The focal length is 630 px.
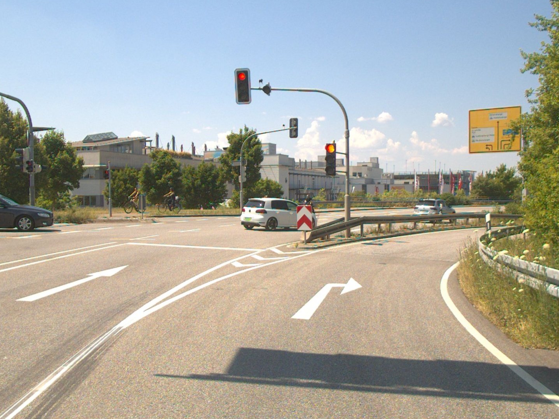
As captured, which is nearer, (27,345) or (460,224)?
(27,345)

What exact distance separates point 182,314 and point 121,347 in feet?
6.45

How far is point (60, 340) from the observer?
21.1 ft

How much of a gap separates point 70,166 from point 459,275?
51.1 m

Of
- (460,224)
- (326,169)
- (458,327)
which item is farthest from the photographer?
(460,224)

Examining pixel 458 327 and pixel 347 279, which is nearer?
pixel 458 327

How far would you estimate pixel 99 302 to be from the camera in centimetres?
874

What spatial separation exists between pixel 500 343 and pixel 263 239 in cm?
1597

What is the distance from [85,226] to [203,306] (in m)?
19.7

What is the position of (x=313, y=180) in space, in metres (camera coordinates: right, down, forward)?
(1.08, -0.88, 20.20)

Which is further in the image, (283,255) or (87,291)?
(283,255)

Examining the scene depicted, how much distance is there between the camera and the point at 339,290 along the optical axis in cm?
1106

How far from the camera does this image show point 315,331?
24.8ft

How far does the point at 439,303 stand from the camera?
32.8 ft

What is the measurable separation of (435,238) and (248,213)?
27.4 ft

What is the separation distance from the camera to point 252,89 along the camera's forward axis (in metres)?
26.3

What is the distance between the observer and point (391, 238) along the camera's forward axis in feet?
82.4

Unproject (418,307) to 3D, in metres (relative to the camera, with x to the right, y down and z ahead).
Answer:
(2.10, 1.41, 9.58)

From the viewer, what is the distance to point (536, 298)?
26.3 feet

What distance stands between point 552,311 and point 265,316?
11.5 feet

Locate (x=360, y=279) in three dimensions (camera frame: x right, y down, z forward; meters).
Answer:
(1.62, 1.34, 12.72)

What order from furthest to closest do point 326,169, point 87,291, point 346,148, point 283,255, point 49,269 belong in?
1. point 346,148
2. point 326,169
3. point 283,255
4. point 49,269
5. point 87,291

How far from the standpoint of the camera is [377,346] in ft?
22.9
